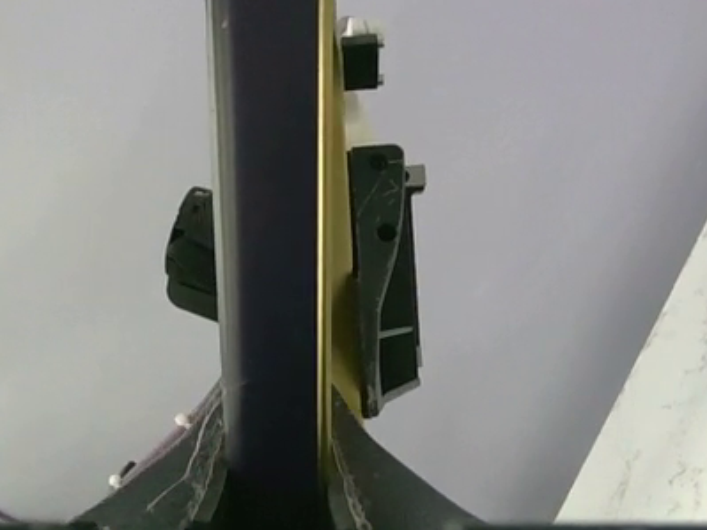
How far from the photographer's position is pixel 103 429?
0.866 m

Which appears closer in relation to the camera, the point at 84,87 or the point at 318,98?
the point at 318,98

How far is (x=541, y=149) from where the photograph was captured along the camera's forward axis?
2.721 ft

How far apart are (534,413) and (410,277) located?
634 millimetres

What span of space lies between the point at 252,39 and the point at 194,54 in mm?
772

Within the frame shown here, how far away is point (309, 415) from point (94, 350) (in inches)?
32.76

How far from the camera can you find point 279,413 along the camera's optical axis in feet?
0.292

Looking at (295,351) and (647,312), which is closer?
(295,351)

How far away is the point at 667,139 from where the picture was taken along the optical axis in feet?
2.725

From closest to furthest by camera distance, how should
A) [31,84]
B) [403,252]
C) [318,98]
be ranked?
[318,98]
[403,252]
[31,84]

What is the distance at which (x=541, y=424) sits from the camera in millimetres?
875

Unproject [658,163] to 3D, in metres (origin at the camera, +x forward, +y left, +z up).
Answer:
(0.834, -0.348, 0.115)

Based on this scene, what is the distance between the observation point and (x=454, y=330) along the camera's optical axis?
0.857 metres

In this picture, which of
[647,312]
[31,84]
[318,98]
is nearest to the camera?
[318,98]

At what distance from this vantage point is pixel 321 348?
0.291 ft

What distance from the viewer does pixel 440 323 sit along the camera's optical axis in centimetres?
85.5

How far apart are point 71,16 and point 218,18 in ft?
2.688

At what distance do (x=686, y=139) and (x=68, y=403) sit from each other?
0.814 metres

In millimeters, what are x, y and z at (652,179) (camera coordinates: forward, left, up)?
(837, -343, 97)

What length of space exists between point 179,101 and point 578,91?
0.459 m

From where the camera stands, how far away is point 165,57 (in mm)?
804

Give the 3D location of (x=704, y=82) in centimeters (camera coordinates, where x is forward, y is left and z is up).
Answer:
(82.3, -39.1, 20.4)
